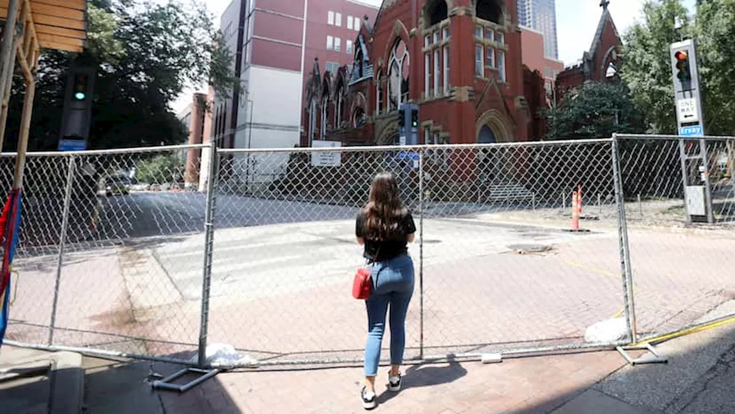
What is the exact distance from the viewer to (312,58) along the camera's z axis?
58.3 metres

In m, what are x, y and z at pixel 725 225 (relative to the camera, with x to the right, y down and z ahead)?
(11.42, 0.58, 11.77)

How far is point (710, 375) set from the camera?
125 inches

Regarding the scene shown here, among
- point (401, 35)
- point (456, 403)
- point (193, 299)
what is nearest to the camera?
point (456, 403)

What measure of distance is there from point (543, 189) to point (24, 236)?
949 inches

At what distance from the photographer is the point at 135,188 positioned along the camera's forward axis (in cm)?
1017

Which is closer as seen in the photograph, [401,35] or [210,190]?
[210,190]

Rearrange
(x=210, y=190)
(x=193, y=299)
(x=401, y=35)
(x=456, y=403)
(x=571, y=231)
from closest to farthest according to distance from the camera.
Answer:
1. (x=456, y=403)
2. (x=210, y=190)
3. (x=193, y=299)
4. (x=571, y=231)
5. (x=401, y=35)

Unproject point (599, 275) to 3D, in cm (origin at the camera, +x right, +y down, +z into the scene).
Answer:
(430, 127, 683)

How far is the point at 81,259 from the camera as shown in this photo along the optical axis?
9578 millimetres

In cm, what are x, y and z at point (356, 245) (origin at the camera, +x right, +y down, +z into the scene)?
(-30, 109, 1054)

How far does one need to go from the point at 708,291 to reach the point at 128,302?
30.0 feet

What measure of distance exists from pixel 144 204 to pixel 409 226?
26404 millimetres

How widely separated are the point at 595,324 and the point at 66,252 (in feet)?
42.5

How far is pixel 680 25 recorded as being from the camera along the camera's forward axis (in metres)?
15.3

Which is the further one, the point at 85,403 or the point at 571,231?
the point at 571,231

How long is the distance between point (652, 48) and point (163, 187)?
2272 cm

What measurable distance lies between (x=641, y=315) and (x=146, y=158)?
1702cm

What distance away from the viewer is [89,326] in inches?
194

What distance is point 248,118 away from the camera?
175 feet

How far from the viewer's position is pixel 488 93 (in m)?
26.2

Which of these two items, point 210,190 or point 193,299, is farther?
point 193,299

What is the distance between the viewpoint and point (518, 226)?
597 inches
